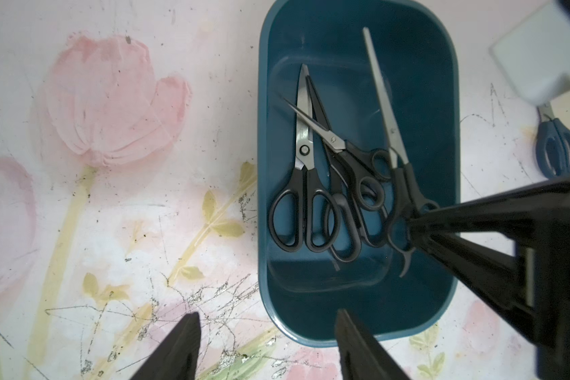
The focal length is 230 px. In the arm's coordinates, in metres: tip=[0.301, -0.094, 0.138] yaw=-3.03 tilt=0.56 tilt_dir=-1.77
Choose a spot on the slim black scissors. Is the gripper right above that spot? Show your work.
Slim black scissors: pixel (305, 187)
Where the gripper would land: (244, 262)
Error right in the picture ≈ 0.058 m
Error up in the picture ≈ 0.068 m
Picture right, in the arm's axes = (cos(yaw), sin(yaw)) = (cos(-3.03), sin(-3.03)) = (-0.994, -0.111)
Picture up, in the arm's axes = (-sin(yaw), cos(yaw)) = (0.111, -0.994)
Move = error right · picture right + error up · picture up = 0.058 · (-0.994, -0.111) + 0.068 · (0.111, -0.994) = (-0.050, -0.074) m
Target = tip + move = (0.301, -0.094) + (-0.050, -0.074) = (0.251, -0.168) m
Length of the move = √((-0.050)² + (-0.074)²) = 0.089 m
Lined up (within 0.02 m)? 0.089 ≥ 0.02, so no
